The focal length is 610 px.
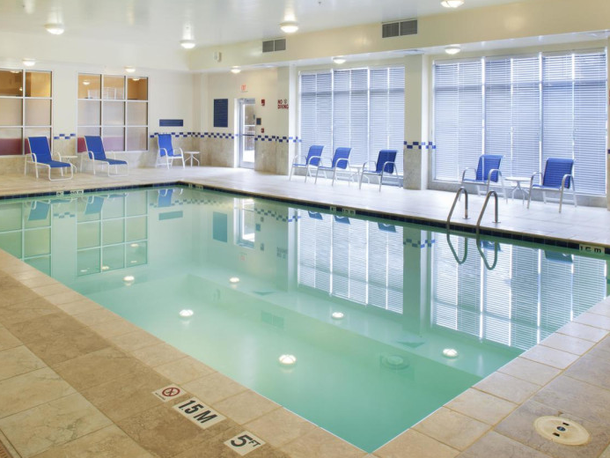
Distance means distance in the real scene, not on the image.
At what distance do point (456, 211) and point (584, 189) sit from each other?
7.51 feet

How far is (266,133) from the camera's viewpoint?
14.0 metres

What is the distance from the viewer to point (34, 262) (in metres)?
5.98

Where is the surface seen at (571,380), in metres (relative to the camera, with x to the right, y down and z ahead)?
(1.34, 0.77, 3.08)

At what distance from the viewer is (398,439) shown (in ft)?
8.21

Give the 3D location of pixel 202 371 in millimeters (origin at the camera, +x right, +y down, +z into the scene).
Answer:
(-536, 746, 3183)

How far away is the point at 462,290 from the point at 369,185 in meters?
6.82

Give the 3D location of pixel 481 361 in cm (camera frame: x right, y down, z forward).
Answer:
(110, 82, 379)

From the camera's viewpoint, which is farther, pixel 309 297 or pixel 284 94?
pixel 284 94

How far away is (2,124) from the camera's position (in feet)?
40.9

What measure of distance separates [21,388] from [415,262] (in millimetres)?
4267

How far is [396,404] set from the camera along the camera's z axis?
3.22m

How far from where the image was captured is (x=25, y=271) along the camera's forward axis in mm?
5127

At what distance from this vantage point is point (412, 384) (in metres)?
3.46

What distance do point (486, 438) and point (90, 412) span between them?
5.49 ft

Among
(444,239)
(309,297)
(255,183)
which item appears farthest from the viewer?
(255,183)

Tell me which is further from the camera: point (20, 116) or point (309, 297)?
point (20, 116)

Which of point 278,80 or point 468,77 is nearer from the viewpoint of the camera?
point 468,77

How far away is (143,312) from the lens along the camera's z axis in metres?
4.66

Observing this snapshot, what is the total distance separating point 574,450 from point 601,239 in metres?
4.76

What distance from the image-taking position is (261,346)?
402cm

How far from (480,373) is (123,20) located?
870 centimetres

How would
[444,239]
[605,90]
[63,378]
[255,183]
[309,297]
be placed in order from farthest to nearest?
[255,183] > [605,90] > [444,239] > [309,297] > [63,378]
